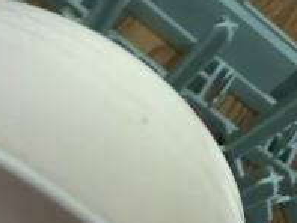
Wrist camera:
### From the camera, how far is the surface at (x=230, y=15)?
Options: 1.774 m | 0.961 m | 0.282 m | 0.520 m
0.282 m

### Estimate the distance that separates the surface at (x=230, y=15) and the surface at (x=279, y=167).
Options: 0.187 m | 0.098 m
0.098 m

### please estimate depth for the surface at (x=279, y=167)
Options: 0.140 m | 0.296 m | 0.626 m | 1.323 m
0.296 m

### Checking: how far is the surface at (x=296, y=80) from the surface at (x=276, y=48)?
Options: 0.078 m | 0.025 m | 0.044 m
0.025 m

